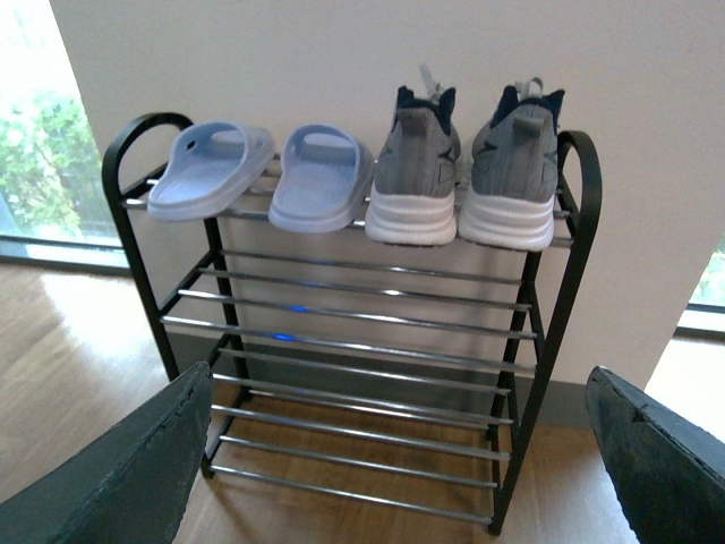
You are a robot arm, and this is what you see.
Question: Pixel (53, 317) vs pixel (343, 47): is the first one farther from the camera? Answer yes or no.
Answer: yes

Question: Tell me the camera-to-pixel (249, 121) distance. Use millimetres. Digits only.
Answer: 560

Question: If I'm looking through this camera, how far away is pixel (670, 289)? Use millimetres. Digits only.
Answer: 578

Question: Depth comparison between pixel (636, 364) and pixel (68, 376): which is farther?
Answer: pixel (68, 376)

